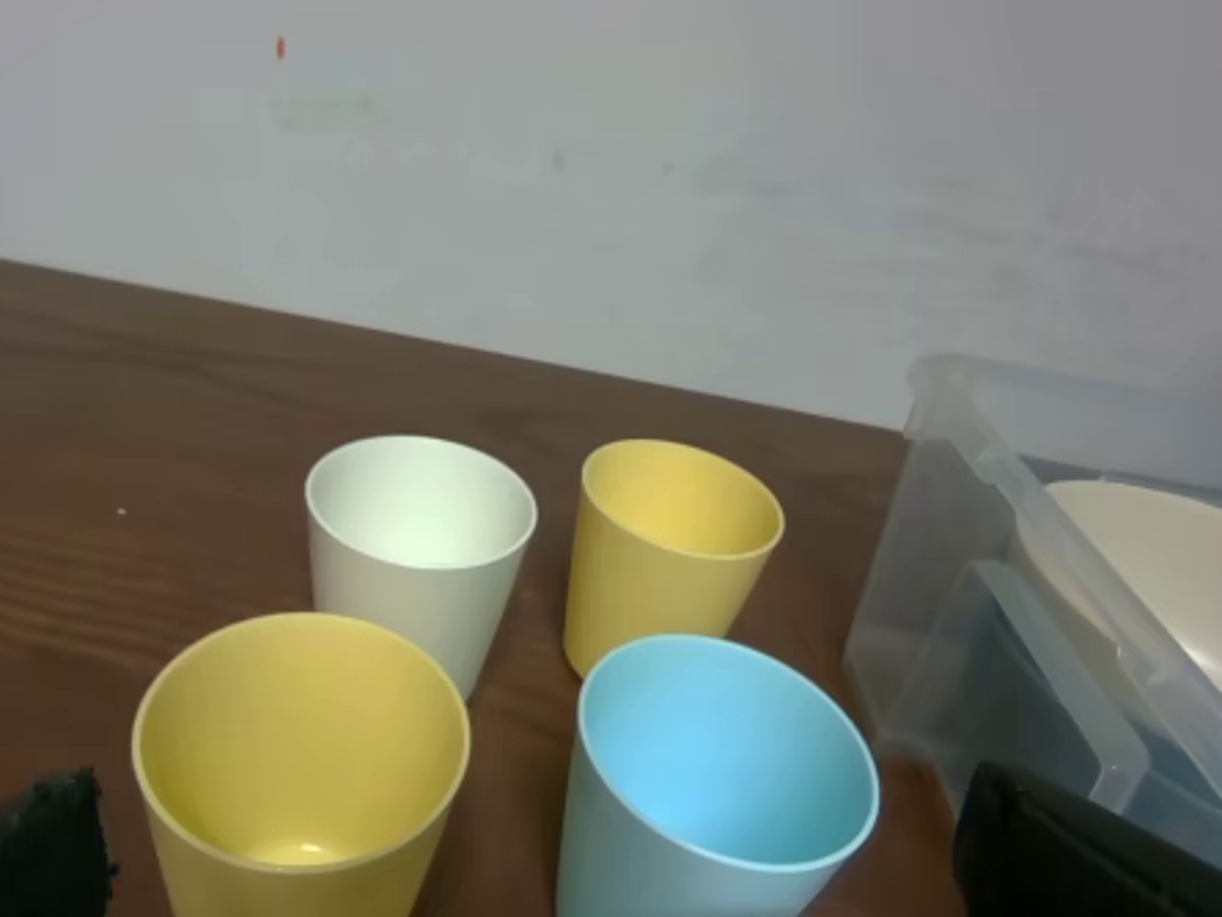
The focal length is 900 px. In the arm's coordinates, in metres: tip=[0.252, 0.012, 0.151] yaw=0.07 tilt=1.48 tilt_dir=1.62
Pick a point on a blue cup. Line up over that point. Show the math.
Blue cup: at (723, 783)
Where the gripper would land: below the image
Error right in the image: about 0.090 m
Error up in the image: about 0.122 m
Image right, in the arm's axes = (cos(yaw), sin(yaw)) = (cos(0.07), sin(0.07)) = (0.998, 0.070)
Image up, in the arm's axes = (-sin(yaw), cos(yaw)) = (-0.070, 0.998)
Move = error right * image right + error up * image up = 0.090 * (0.998, 0.070) + 0.122 * (-0.070, 0.998) = (0.081, 0.128) m
New position = tip + move = (0.252, 0.012) + (0.081, 0.128) = (0.333, 0.140) m
Distance to move = sqrt(0.081^2 + 0.128^2) = 0.151 m
Lined up before the move (within 0.02 m)? 0.151 >= 0.02, so no
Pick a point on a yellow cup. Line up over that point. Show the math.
Yellow cup: at (682, 517)
Where the gripper would land: below the image
Error right in the image: about 0.089 m
Error up in the image: about 0.237 m
Image right, in the arm's axes = (cos(yaw), sin(yaw)) = (cos(0.07), sin(0.07)) = (0.998, 0.070)
Image up, in the arm's axes = (-sin(yaw), cos(yaw)) = (-0.070, 0.998)
Move = error right * image right + error up * image up = 0.089 * (0.998, 0.070) + 0.237 * (-0.070, 0.998) = (0.072, 0.243) m
New position = tip + move = (0.252, 0.012) + (0.072, 0.243) = (0.324, 0.255) m
Distance to move = sqrt(0.072^2 + 0.243^2) = 0.253 m
Lined up before the move (within 0.02 m)? 0.253 >= 0.02, so no
